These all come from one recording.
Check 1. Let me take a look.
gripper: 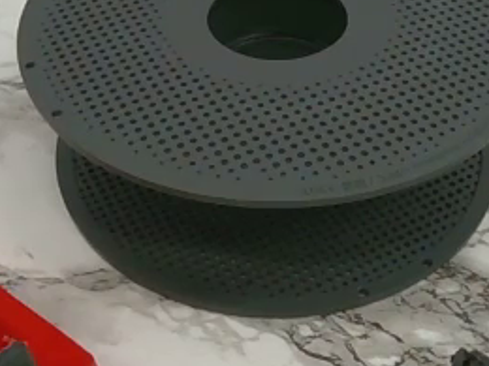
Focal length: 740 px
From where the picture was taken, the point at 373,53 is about 11.0 inches away.
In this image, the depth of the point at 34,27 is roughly 11.6 inches.
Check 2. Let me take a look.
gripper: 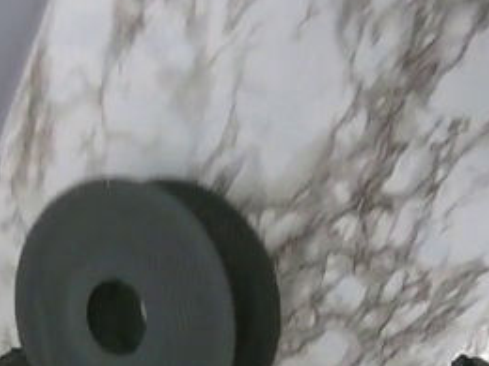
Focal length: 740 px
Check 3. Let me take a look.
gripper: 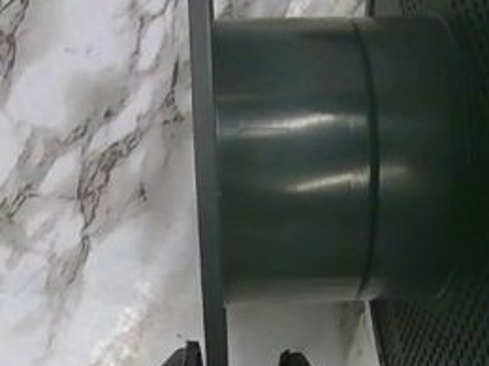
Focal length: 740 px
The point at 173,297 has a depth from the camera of 12.2 inches.
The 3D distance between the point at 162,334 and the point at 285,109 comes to 6.2 inches.
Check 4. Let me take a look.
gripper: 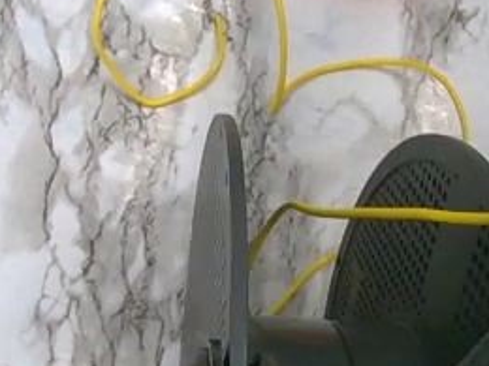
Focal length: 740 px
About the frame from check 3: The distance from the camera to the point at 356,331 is 12.1 inches.
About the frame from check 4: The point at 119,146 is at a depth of 13.3 inches.
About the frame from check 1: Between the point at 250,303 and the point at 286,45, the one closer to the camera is the point at 250,303.
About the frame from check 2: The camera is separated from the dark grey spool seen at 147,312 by 19.9 inches.
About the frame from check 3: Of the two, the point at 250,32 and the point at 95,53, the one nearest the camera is the point at 250,32.
